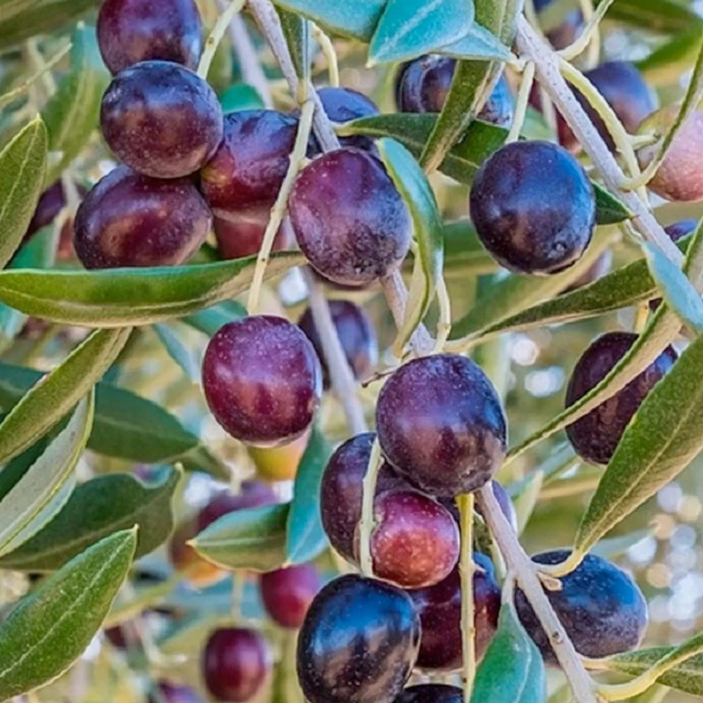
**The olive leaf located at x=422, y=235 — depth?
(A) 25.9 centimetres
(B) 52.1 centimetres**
(A) 25.9 centimetres

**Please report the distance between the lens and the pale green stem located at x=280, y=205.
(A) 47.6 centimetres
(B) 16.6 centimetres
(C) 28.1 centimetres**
(C) 28.1 centimetres

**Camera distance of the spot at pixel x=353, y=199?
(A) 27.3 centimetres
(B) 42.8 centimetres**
(A) 27.3 centimetres

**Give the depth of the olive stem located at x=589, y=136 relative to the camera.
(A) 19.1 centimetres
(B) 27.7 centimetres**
(B) 27.7 centimetres

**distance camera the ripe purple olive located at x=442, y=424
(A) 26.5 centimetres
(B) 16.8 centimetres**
(A) 26.5 centimetres

